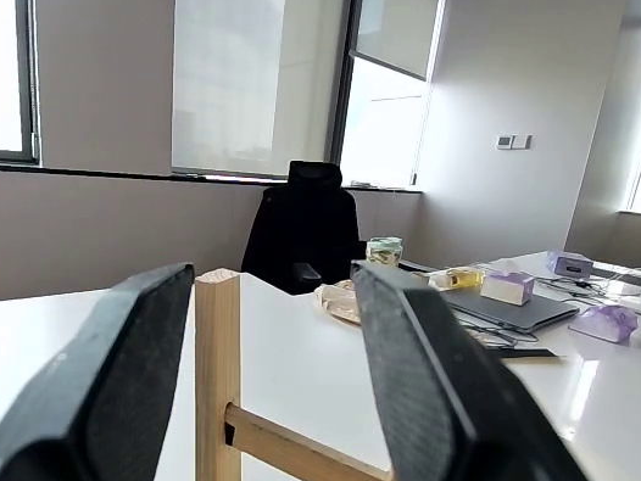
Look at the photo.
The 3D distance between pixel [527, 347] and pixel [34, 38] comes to 145 cm.
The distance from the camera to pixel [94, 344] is 6 cm.
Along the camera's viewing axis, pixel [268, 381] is 47 cm out.
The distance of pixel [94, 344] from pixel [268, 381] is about 45 cm.
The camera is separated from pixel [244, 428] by 20 cm.
